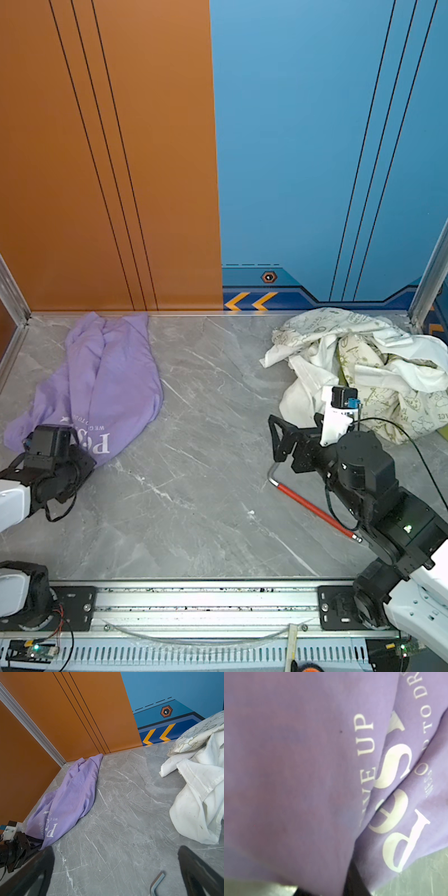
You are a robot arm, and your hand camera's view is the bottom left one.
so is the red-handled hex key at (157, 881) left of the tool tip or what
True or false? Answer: False
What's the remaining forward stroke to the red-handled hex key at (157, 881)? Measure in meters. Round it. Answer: 0.08 meters forward.
